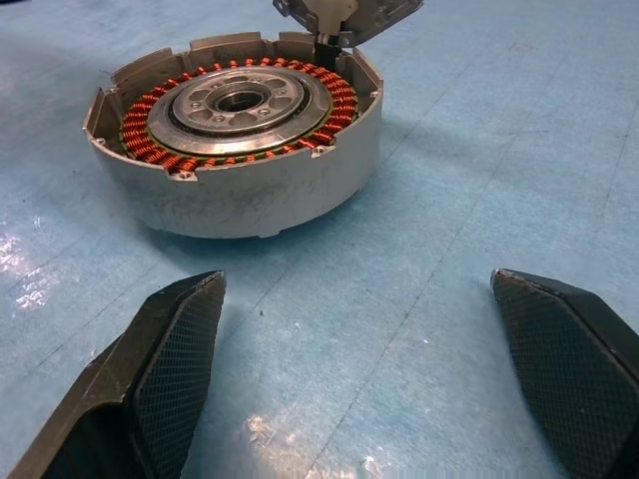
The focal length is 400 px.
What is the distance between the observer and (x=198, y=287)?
0.285ft

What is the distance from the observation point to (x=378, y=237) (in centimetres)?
12.8

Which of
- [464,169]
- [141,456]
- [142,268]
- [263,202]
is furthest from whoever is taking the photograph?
[464,169]

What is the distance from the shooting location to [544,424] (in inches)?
3.11

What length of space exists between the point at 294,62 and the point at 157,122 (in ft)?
0.19

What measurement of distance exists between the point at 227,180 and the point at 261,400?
0.181 feet

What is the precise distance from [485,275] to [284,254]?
0.06 metres

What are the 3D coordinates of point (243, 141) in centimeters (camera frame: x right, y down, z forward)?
(-2.1, -2.9, 11.8)

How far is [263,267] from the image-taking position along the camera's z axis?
0.12m

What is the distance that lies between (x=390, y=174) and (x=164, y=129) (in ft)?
0.27

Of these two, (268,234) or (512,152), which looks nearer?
(268,234)

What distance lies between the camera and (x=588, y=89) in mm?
181

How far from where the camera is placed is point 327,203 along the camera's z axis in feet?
0.38

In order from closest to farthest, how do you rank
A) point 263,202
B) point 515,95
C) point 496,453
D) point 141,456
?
1. point 141,456
2. point 496,453
3. point 263,202
4. point 515,95

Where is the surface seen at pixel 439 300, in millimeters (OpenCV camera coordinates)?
(35, 17, 111)

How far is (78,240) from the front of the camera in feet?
0.45

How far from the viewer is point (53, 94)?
216 mm

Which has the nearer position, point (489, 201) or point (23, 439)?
point (23, 439)

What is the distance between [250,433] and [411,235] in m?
0.07

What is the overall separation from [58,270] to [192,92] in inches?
2.99

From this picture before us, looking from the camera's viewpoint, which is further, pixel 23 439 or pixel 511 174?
pixel 511 174

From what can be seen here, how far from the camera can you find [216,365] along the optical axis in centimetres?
10.3

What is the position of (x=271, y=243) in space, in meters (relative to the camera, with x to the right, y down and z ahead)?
(-0.014, 0.002, 0.130)
